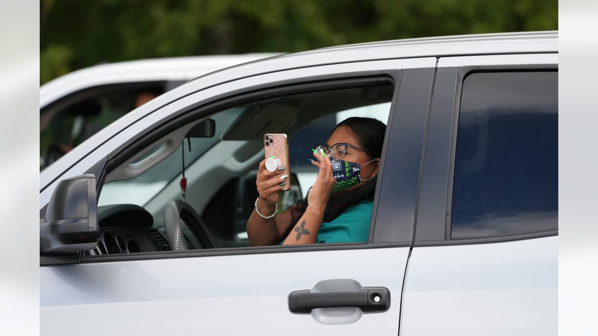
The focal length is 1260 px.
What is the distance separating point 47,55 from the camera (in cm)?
1892

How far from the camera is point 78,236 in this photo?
3520mm

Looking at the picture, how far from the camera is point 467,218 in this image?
3.56 meters

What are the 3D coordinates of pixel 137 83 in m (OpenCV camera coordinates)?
(-1.69, -0.89, 13.18)

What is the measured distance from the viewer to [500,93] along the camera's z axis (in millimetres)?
3752

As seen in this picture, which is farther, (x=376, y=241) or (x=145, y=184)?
(x=145, y=184)

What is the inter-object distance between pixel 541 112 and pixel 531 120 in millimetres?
38

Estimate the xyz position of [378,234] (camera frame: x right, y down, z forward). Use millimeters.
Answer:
(226, 191, 3594)

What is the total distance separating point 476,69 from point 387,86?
41 cm

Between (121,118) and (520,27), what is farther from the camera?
(520,27)

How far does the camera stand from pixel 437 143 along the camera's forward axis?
3.64m

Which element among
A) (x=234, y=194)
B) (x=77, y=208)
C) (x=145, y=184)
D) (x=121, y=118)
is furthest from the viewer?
(x=234, y=194)

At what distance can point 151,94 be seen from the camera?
13.2 metres

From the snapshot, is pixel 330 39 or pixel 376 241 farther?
pixel 330 39

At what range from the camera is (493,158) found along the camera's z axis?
3.67 metres

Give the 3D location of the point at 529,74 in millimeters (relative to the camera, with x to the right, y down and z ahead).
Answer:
(680, -276, 3719)

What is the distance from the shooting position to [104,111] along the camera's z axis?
1462cm

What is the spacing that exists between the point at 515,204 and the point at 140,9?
17.1 metres

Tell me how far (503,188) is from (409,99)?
398mm

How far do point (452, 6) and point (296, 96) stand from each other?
44.1 feet

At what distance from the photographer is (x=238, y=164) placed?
6.90m

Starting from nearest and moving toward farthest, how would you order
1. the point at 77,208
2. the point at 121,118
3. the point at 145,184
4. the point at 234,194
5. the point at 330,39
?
the point at 77,208, the point at 121,118, the point at 145,184, the point at 234,194, the point at 330,39

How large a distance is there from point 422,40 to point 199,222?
151 cm
